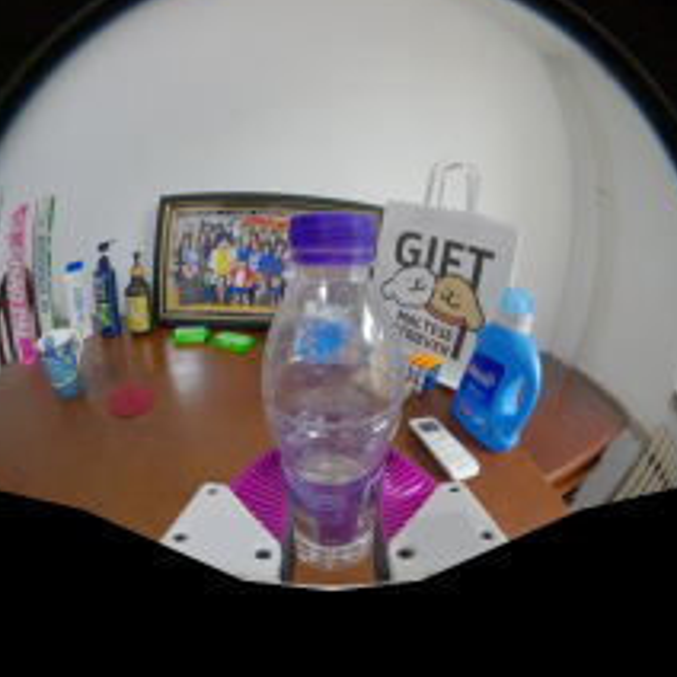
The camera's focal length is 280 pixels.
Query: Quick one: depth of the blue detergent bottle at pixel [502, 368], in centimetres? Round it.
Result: 36 centimetres
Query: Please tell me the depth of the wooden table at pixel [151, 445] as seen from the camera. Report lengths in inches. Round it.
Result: 11 inches
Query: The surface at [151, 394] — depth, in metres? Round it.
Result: 0.38 metres
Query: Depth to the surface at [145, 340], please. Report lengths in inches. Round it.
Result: 22 inches
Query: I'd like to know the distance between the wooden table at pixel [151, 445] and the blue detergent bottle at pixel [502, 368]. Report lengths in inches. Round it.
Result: 20 inches
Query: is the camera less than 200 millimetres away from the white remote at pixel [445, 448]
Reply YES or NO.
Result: NO
